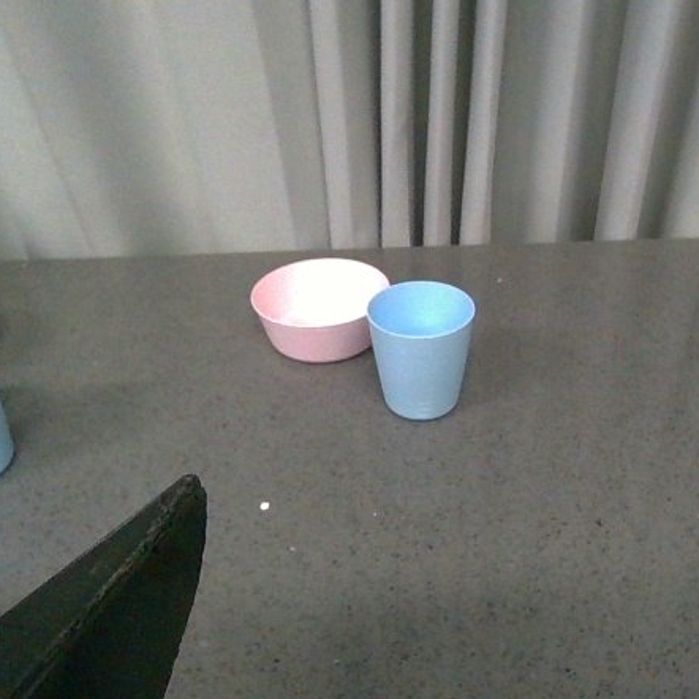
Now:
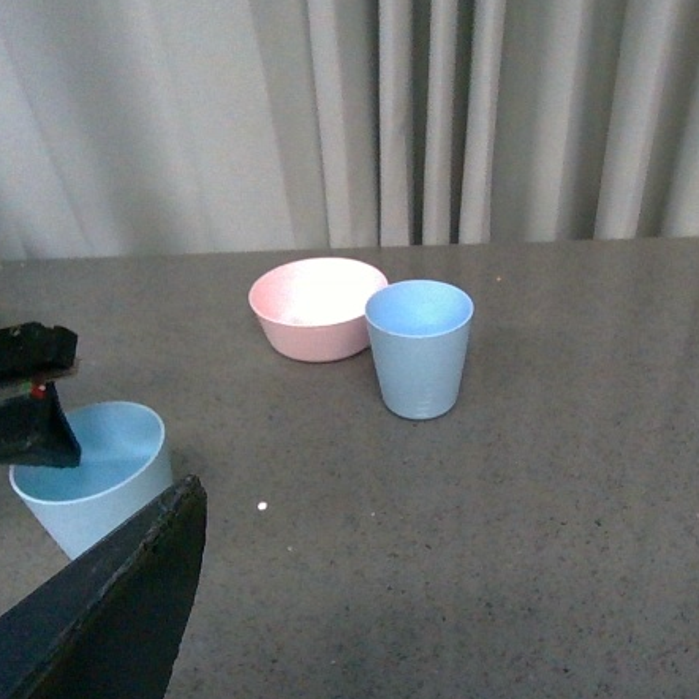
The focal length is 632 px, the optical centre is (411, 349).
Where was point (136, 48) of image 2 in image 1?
[138, 48]
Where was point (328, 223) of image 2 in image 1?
[329, 224]
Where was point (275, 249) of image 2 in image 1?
[277, 249]
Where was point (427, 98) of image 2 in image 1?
[429, 99]
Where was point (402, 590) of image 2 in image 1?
[404, 590]
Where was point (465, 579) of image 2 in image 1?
[467, 579]
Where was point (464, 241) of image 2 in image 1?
[465, 242]
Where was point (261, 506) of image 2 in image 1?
[264, 507]
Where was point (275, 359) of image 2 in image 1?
[277, 360]
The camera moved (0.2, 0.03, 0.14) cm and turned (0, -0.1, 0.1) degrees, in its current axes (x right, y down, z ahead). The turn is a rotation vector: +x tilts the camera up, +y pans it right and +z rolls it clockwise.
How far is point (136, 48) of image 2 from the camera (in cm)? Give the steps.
In image 1: (138, 48)
Lens distortion: small
Corrected for the turn = (138, 48) rotated by (0, 0.1, -0.1) degrees = (139, 49)
Disparity in x = 139 − 136 = 3 px, too small to triangulate
Estimated depth ≈ 60.3 cm
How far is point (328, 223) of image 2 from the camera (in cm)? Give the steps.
In image 1: (329, 224)
Lens distortion: small
Corrected for the turn = (329, 224) rotated by (0, 0.1, -0.1) degrees = (330, 224)
Disparity in x = 330 − 328 = 2 px, too small to triangulate
Estimated depth ≈ 71.2 cm
